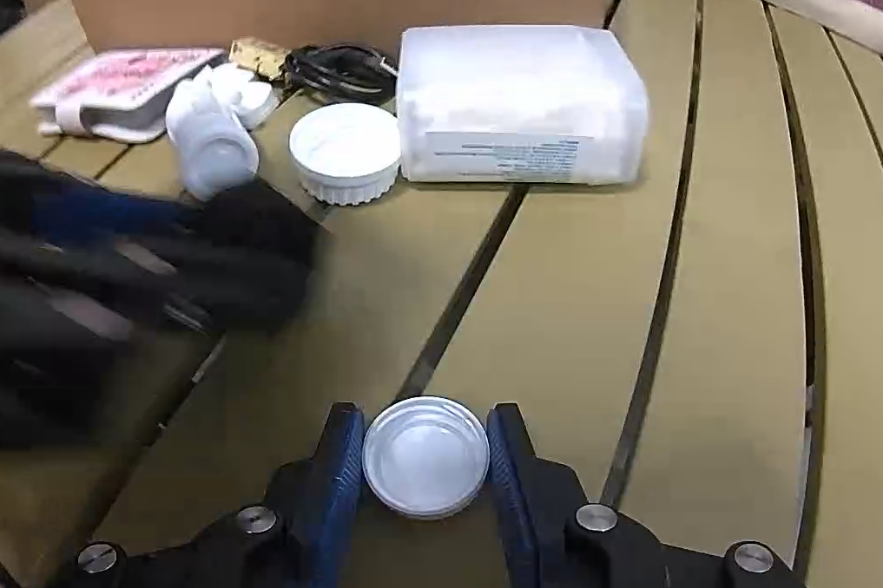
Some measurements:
Q1. How wide is the white jar cap at pixel (344, 153) where the fingers would close on it (cm)? Number only.
A1. 3.9

Q2. Which one's nearer, the object at pixel (214, 135) or the small white lid at pixel (426, 456)?
A2. small white lid

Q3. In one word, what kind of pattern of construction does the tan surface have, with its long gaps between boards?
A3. Slatted

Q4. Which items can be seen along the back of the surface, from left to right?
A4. Pink and white case, small white containers, black cable, white ribbed dish, translucent white package

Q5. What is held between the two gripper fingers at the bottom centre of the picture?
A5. A small round whitish container

